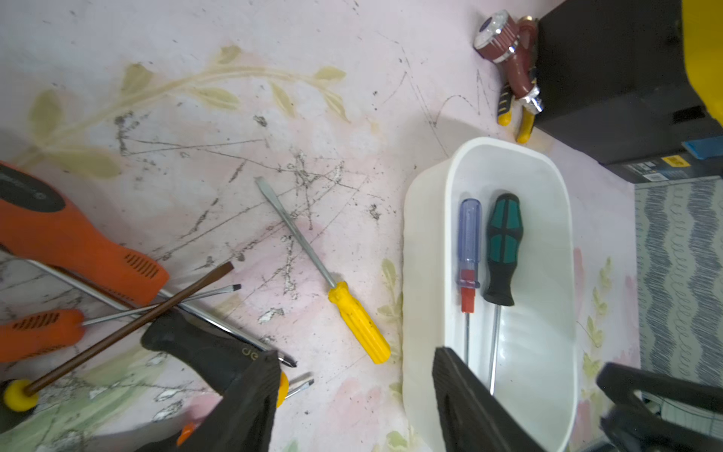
**Question:** The point at (95, 144) is how far from the camera? Answer in a sentence.
**Answer:** From the lens, the point at (95, 144) is about 14.2 centimeters away.

**Question:** Please tell me whether the point at (495, 289) or the yellow screwdriver at (357, 321) is farther from the camera. Answer in a sentence.
**Answer:** Of the point at (495, 289) and the yellow screwdriver at (357, 321), the more remote from the camera is the point at (495, 289).

**Question:** How much extra distance from the camera does the point at (548, 45) have compared with the point at (98, 390)? Answer in a sentence.
**Answer:** The point at (548, 45) is farther from the camera than the point at (98, 390) by 18.6 centimeters.

